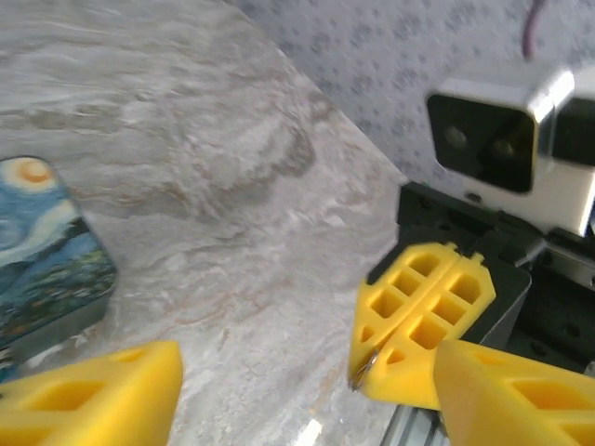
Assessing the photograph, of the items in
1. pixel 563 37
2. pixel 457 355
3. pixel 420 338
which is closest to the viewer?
pixel 457 355

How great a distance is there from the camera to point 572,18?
0.48m

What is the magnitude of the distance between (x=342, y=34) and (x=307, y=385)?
1.916 ft

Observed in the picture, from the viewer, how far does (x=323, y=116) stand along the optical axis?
648 millimetres

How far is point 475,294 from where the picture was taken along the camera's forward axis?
0.13m

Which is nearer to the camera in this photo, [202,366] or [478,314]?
[478,314]

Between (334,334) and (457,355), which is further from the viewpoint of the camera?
(334,334)

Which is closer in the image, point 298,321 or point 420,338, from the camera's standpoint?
point 420,338

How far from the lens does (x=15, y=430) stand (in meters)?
0.06

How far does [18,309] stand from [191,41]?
19.05 inches

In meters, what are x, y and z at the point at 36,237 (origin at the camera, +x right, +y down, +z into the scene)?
(-0.180, 0.010, 0.251)

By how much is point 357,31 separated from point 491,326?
2.086 ft

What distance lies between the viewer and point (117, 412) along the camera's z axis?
6.5 cm

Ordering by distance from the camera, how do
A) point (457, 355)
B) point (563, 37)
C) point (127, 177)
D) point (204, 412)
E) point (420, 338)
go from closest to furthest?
1. point (457, 355)
2. point (420, 338)
3. point (204, 412)
4. point (127, 177)
5. point (563, 37)

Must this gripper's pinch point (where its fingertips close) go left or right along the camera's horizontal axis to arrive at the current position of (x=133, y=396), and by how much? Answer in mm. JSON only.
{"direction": "left", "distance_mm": 33}

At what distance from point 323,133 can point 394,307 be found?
52.1 cm

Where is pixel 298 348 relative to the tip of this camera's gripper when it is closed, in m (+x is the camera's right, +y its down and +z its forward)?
(0.002, 0.102, 0.301)

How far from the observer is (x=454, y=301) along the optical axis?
0.13 m

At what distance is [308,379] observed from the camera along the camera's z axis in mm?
381

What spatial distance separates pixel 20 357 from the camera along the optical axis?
0.26 m

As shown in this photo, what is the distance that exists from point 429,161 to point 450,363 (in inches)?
24.88

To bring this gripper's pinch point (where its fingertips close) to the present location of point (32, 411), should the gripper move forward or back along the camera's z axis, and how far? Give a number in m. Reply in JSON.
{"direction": "back", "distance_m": 0.033}

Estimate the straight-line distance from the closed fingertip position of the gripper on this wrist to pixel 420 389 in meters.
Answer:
0.07

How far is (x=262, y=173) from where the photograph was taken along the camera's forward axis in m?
0.50

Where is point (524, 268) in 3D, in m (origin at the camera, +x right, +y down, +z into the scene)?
(0.085, 0.017, 0.135)

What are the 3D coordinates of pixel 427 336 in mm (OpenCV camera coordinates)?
(45, 39, 125)

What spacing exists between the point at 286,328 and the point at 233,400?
0.09 meters
